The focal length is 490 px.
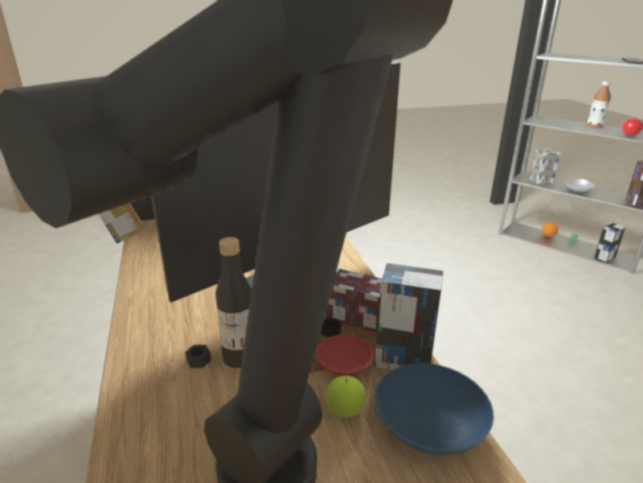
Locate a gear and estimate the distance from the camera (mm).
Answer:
[331, 328], 919 mm

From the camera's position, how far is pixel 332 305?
3.105ft

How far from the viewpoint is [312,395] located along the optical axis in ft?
2.021

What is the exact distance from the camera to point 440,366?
78.8 cm

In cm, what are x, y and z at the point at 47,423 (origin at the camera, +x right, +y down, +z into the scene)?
(-85.5, 56.9, 151.9)

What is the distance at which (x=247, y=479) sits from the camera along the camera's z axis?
578 mm

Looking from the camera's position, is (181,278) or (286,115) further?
(181,278)

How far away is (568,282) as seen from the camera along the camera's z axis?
7.464 ft

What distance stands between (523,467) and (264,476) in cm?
112.4

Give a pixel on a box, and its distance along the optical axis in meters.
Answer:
(355, 299), 0.917 meters

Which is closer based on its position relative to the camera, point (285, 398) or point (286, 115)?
point (286, 115)

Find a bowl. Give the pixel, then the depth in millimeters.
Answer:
(345,355), 867 millimeters

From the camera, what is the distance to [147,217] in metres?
1.375

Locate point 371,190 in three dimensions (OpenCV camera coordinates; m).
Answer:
(0.117, -0.119, 1.135)

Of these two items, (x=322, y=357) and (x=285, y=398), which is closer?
(x=285, y=398)

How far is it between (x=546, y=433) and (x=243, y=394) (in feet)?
4.257

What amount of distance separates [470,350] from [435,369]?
3.719ft

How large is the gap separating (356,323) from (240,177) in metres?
0.352

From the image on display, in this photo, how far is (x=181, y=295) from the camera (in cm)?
88.1

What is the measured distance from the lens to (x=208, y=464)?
67.2cm
